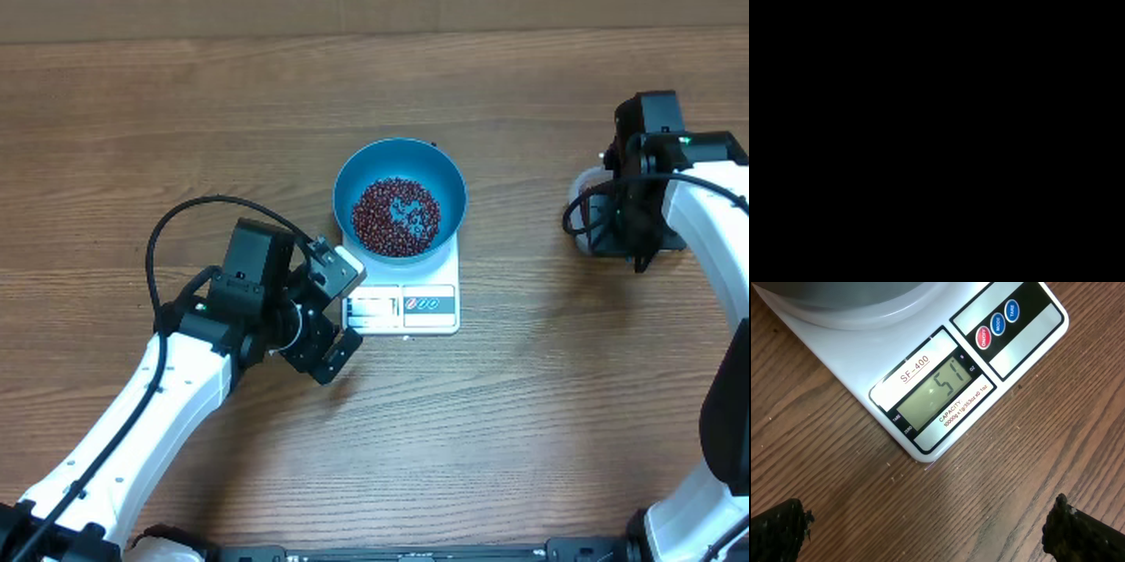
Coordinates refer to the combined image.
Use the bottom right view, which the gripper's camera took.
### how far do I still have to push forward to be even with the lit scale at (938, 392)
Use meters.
About 0.087 meters

